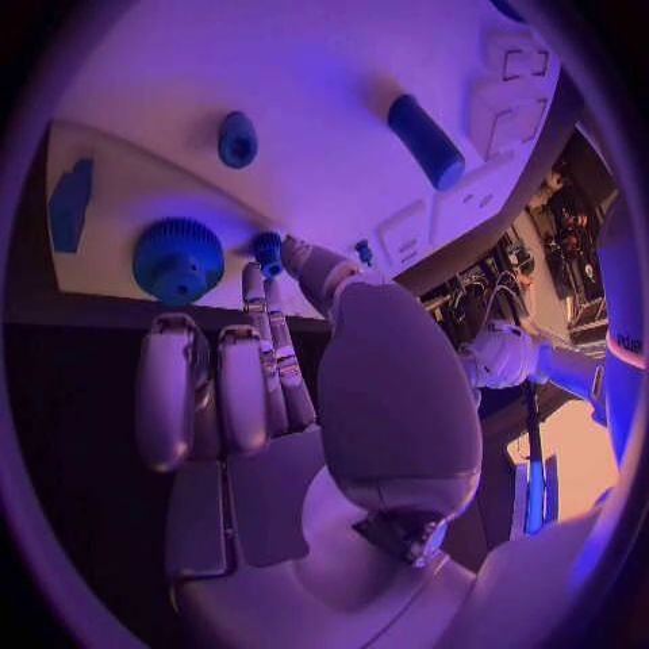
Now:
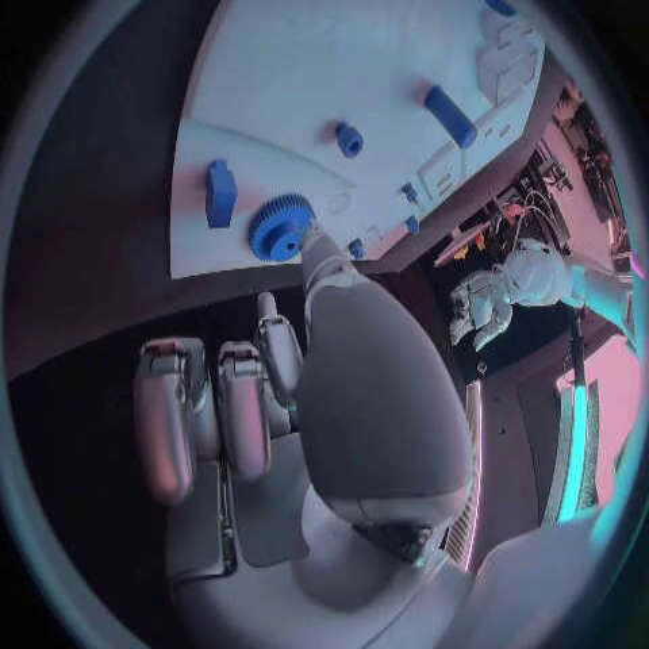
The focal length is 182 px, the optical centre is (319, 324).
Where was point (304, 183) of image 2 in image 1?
[204, 207]
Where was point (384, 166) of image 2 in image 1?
[328, 209]
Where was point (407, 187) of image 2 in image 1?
[362, 244]
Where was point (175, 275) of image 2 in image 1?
[64, 284]
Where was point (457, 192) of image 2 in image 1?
[422, 263]
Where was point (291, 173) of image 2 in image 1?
[181, 189]
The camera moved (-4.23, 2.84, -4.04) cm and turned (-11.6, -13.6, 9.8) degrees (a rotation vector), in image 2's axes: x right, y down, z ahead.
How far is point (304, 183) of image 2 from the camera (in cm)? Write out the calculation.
Match in image 1: (204, 207)
Lens distortion: too large to triangulate
Depth ≈ 12.5 cm
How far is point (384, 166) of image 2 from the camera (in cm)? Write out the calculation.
Match in image 1: (328, 209)
Lens distortion: too large to triangulate
Depth ≈ 14.3 cm
